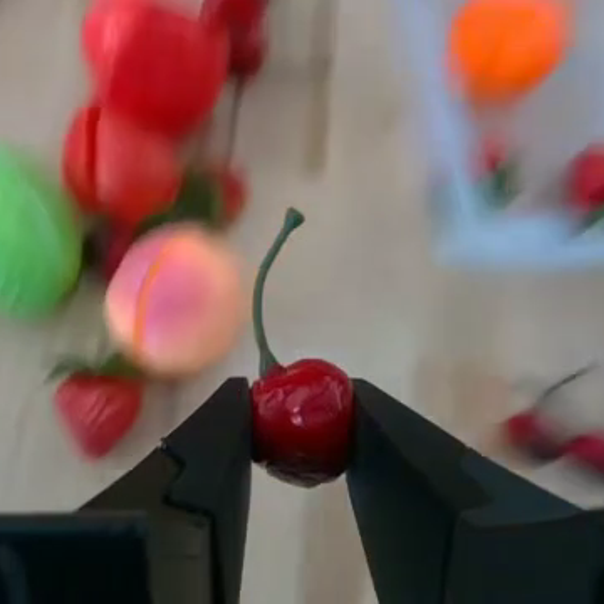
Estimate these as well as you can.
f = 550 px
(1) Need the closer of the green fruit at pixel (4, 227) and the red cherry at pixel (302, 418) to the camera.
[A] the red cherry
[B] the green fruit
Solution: A
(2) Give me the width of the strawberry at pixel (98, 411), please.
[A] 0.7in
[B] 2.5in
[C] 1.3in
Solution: C
